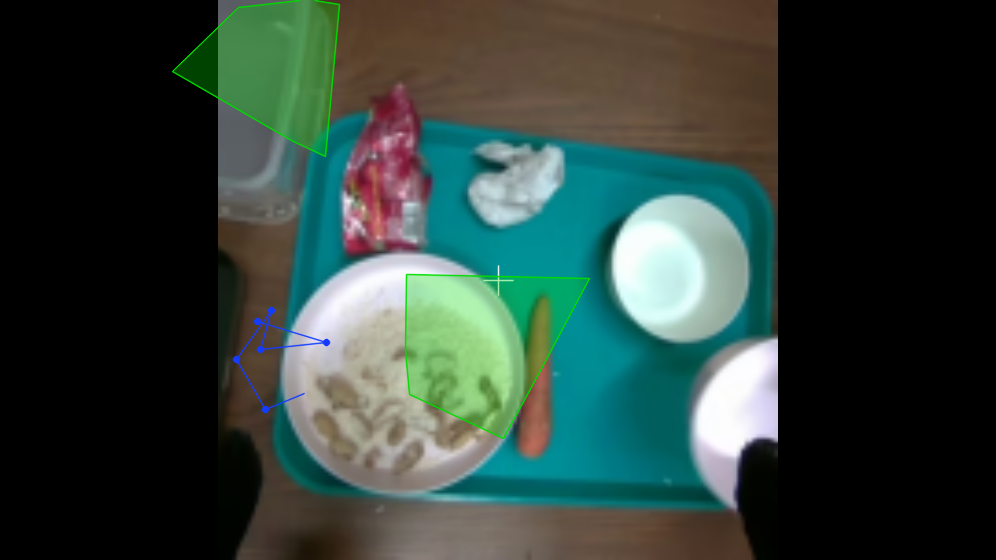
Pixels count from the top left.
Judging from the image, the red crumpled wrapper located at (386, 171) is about 11.7 cm long.
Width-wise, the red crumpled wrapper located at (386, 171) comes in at 6.0 cm.
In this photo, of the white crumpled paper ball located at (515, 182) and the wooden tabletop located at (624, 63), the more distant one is the wooden tabletop.
